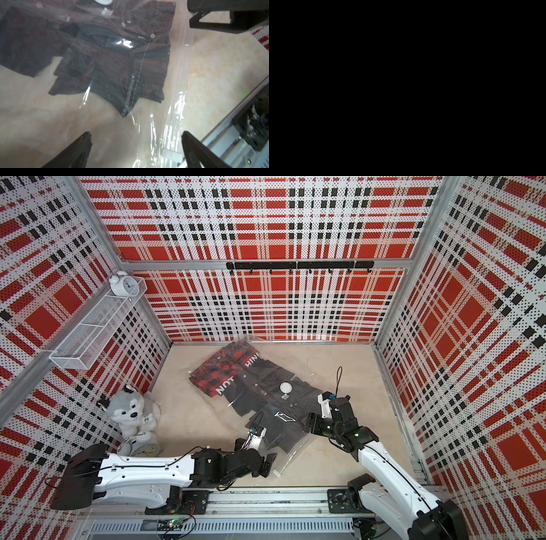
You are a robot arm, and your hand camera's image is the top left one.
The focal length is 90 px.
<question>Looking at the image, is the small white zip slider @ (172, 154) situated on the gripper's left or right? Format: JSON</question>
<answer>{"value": "right"}</answer>
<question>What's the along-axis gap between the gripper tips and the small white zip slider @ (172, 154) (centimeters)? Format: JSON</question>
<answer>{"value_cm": 4.3}</answer>
